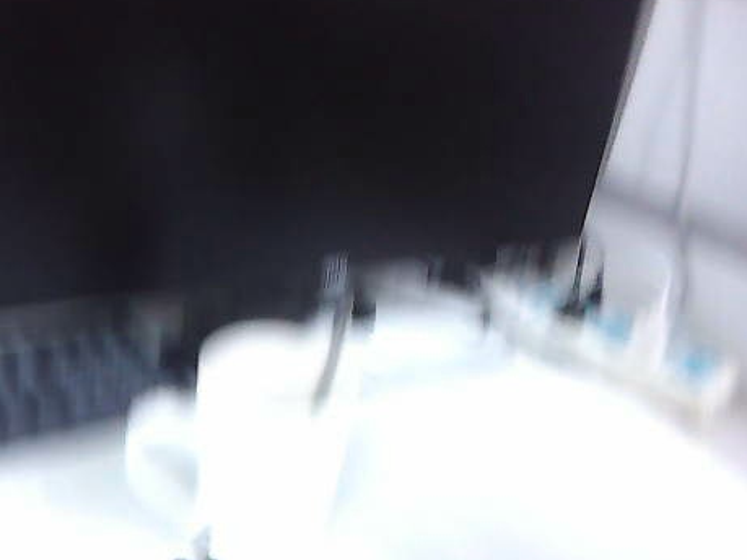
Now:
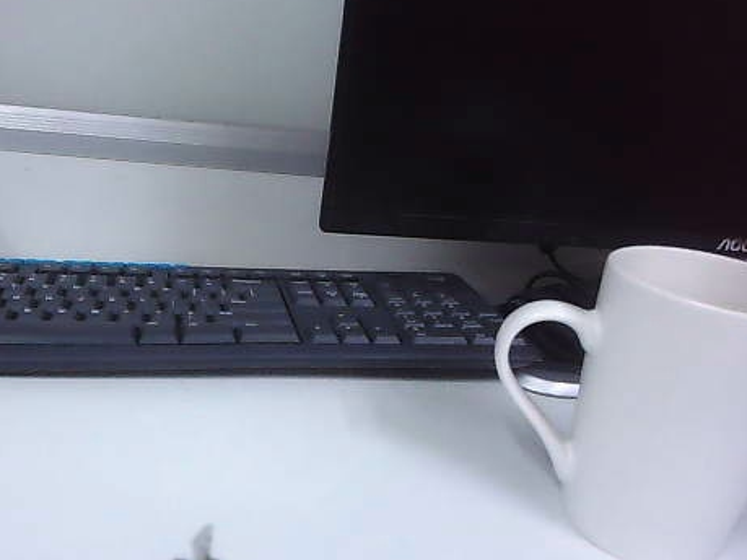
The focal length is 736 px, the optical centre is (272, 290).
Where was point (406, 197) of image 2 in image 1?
[47, 284]
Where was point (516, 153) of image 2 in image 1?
[141, 230]
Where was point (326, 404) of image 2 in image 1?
[0, 499]
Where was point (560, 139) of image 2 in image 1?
[176, 213]
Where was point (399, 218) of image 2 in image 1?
[45, 302]
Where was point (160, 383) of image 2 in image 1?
out of view
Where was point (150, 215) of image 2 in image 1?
out of view
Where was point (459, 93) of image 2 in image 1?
[76, 190]
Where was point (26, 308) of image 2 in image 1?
out of view
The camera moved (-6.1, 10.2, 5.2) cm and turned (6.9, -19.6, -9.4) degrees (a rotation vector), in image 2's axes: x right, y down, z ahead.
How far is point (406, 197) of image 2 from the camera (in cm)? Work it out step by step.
In image 1: (47, 284)
Lens distortion: small
Without the rotation = (47, 284) rotated by (-6.9, 19.6, 9.4) degrees = (301, 357)
Shift in y = 357 − 197 = 160 px
Pixels from centre = 357 − 290 = 67 px
Depth = (focal length × move down − pixels from centre × move ahead) / shift = (736 × 10.2 − 67 × 5.2) / 160 = (7507.2 − 348.4) / 160 = 7158.8 / 160 = 44.7 cm
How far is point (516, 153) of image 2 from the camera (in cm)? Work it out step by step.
In image 1: (141, 230)
Lens distortion: small
Without the rotation = (141, 230) rotated by (-6.9, 19.6, 9.4) degrees = (399, 320)
Shift in y = 320 − 153 = 167 px
Pixels from centre = 320 − 290 = 30 px
Depth = (focal length × move down − pixels from centre × move ahead) / shift = (736 × 10.2 − 30 × 5.2) / 167 = (7507.2 − 156) / 167 = 7351.2 / 167 = 44.0 cm
